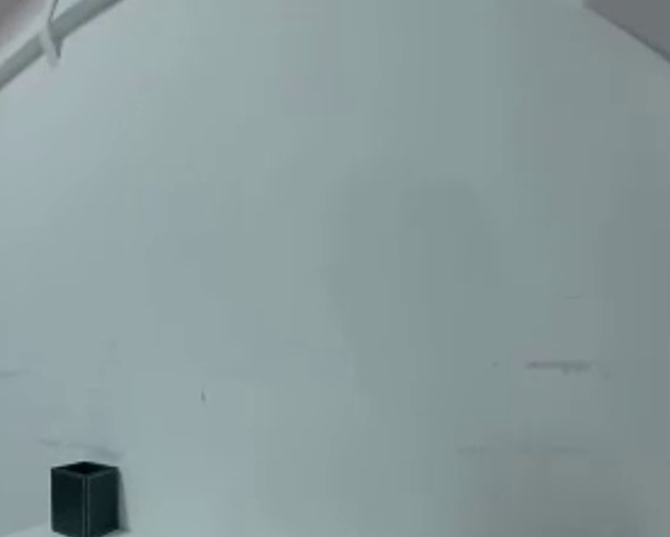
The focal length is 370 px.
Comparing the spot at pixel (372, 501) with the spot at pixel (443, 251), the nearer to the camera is the spot at pixel (372, 501).
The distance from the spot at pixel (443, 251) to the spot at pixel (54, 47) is 131.1cm.
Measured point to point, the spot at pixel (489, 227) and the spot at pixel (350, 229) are 19.0cm apart.
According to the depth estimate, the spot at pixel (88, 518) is 41.0cm from the camera.
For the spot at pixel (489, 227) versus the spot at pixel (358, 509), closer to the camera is the spot at pixel (358, 509).
